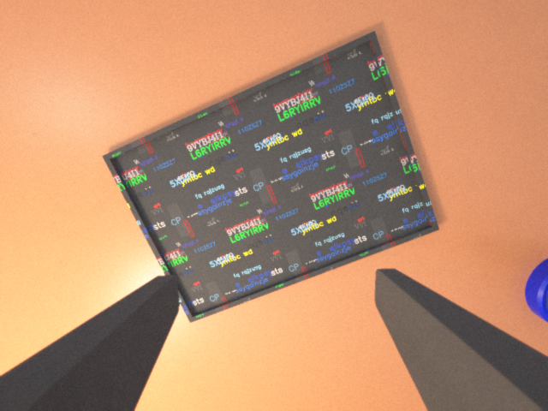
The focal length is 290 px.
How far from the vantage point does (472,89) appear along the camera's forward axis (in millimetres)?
303

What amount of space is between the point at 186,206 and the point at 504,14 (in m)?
0.38

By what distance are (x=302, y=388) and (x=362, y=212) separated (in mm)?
247

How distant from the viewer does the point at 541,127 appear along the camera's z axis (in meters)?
0.31

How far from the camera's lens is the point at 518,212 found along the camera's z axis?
1.075 ft

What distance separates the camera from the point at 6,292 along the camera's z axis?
36.7cm

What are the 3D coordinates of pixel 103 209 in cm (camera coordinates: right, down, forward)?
(-20.1, 0.5, 34.1)

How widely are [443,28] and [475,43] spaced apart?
3.6 cm

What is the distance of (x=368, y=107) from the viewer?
30.7 centimetres

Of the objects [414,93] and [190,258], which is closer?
[414,93]

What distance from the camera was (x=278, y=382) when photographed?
1.254 feet

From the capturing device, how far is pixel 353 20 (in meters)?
0.29

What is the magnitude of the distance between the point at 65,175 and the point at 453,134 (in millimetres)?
436

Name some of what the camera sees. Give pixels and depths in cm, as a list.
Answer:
- tray [278, 181]: 32.6 cm

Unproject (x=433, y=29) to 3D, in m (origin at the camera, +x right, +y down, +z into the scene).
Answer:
(0.161, -0.177, 0.293)

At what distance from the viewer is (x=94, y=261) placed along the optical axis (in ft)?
1.17

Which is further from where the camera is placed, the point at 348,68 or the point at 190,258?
the point at 190,258
